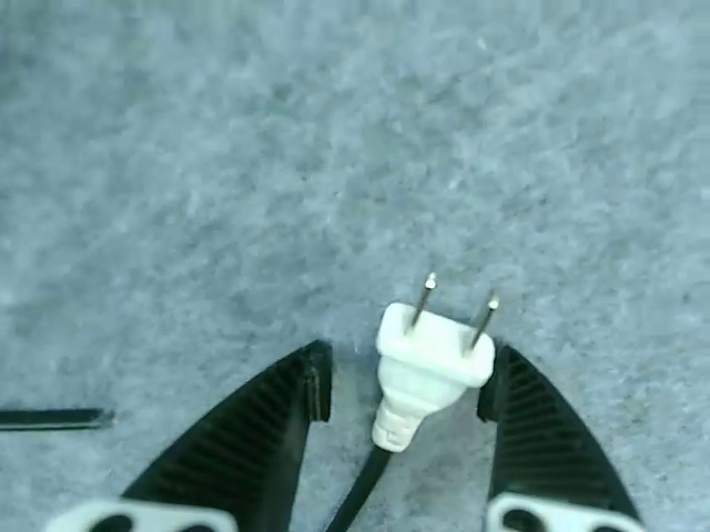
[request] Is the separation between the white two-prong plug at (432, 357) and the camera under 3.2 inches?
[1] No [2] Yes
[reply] 1
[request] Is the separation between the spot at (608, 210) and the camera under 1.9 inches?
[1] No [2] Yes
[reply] 1
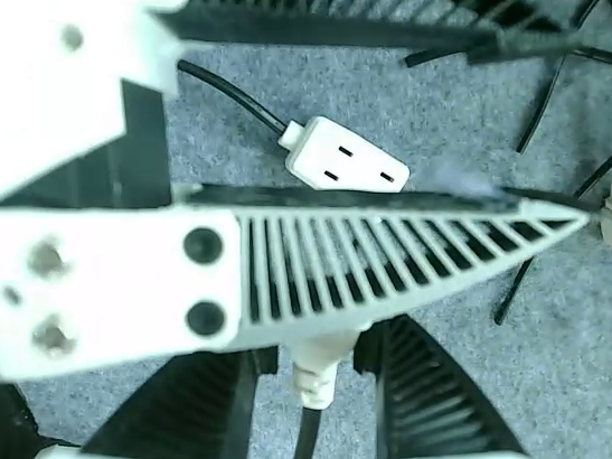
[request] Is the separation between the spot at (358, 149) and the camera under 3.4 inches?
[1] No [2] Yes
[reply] 1
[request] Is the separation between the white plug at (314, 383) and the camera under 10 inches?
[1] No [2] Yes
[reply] 2
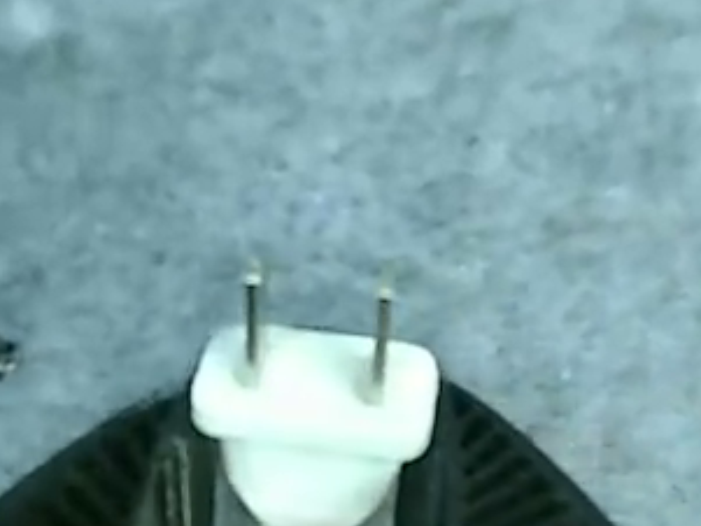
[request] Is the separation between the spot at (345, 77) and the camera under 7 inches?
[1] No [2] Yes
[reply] 2
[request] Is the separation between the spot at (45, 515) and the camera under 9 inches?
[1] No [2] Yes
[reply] 2
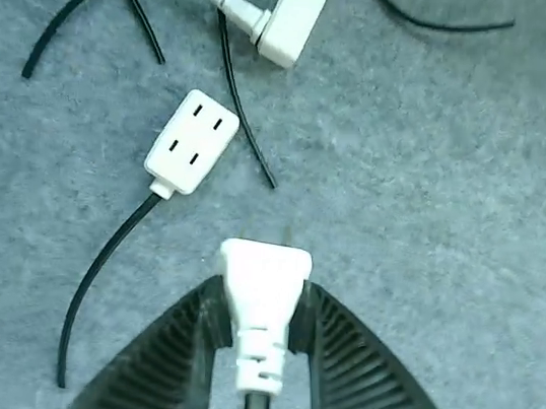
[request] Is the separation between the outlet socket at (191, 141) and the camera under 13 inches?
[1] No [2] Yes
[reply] 2
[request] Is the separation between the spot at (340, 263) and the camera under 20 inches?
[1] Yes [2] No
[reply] 1
